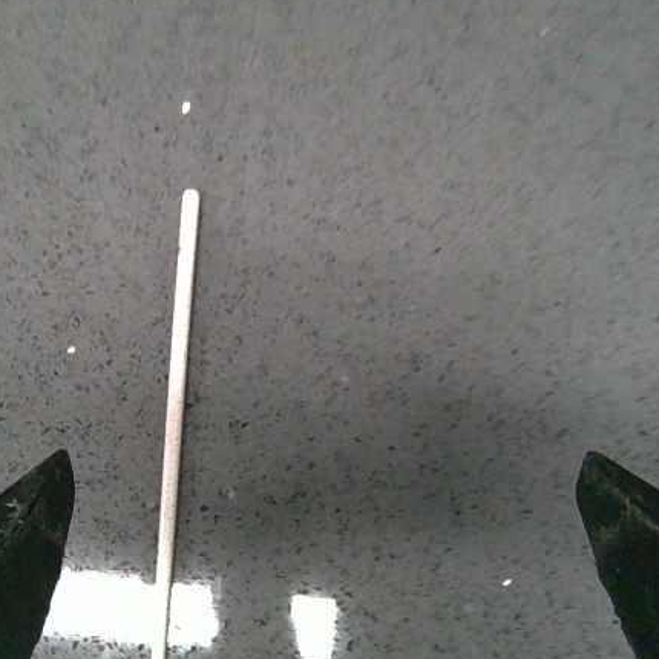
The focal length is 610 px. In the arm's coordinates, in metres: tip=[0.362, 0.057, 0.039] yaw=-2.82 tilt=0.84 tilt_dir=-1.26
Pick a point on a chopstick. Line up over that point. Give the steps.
Chopstick: at (173, 416)
Going straight down, the gripper lands at: (277, 502)
Offset right in the image ≈ -0.040 m
Offset up in the image ≈ 0.031 m
Image right, in the arm's axes = (cos(yaw), sin(yaw)) = (cos(-2.82), sin(-2.82)) = (-0.949, -0.316)
Image up, in the arm's axes = (-sin(yaw), cos(yaw)) = (0.316, -0.949)
Move = offset right × image right + offset up × image up = -0.040 × (-0.949, -0.316) + 0.031 × (0.316, -0.949) = (0.048, -0.017) m
Goal = tip + move = (0.362, 0.057) + (0.048, -0.017) = (0.410, 0.040) m
Length of the move = √(0.048² + (-0.017)²) = 0.051 m
Lined up already (within 0.02 m)? 0.051 ≥ 0.02, so no
